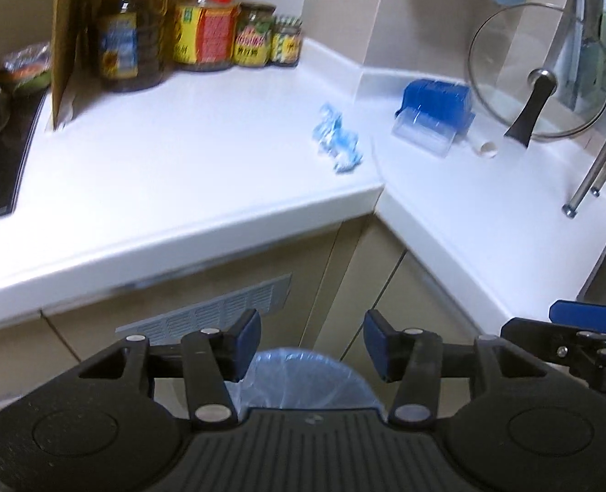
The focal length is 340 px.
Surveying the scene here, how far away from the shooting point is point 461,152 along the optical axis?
0.475 metres

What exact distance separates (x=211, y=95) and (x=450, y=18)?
0.462 meters

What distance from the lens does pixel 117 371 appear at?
0.271ft

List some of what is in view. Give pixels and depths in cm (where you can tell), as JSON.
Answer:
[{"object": "blue-lined trash basket", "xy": [308, 377], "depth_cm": 48.4}, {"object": "white counter", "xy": [176, 182], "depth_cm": 30.8}, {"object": "glass lid", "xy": [537, 72]}, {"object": "cardboard sheet", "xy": [64, 31], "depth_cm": 30.8}]

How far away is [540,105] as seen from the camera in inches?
20.22

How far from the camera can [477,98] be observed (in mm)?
658

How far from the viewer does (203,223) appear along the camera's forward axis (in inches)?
10.89

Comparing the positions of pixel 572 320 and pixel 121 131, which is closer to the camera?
pixel 572 320

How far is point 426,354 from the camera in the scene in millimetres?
87

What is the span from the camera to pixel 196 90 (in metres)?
0.465

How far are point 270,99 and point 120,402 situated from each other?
0.486 meters

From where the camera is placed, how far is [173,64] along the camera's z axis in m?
0.523

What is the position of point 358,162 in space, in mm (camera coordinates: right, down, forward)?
(65, -98, 385)

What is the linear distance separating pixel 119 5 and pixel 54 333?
1.416 feet

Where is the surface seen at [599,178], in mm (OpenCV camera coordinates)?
(648, -140, 524)

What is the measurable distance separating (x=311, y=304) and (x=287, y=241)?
188 millimetres

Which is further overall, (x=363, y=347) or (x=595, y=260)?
(x=363, y=347)

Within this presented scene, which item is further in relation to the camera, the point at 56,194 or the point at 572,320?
the point at 56,194
